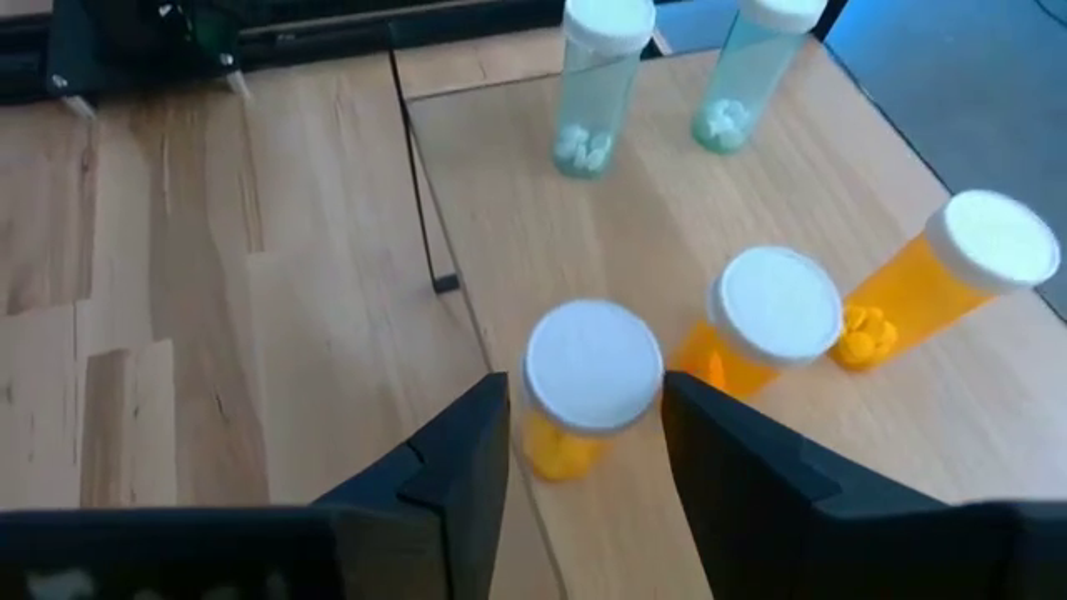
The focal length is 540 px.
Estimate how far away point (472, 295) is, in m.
0.177
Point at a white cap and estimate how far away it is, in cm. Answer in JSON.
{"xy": [594, 360], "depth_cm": 10.3}
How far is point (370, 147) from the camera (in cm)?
39.7
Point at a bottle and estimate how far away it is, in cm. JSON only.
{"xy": [772, 25], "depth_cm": 16.8}
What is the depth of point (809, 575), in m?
0.059
